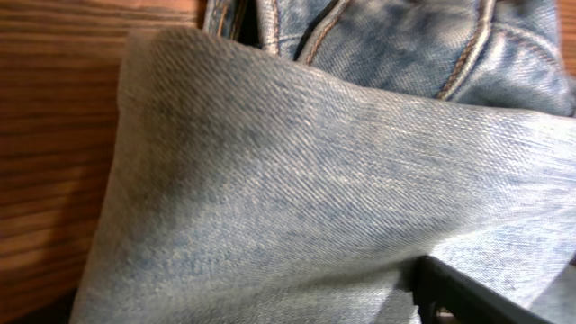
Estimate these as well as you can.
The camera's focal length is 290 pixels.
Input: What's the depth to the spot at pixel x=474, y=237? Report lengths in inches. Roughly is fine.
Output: approx. 5 in
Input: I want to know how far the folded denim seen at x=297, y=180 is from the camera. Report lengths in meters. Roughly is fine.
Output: approx. 0.08 m
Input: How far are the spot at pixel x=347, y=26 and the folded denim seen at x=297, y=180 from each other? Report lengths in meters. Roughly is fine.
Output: approx. 0.07 m
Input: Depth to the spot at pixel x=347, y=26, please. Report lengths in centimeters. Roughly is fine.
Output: approx. 11 cm
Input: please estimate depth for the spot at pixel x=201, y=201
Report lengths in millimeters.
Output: approx. 69 mm
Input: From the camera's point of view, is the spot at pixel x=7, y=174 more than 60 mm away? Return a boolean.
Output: true
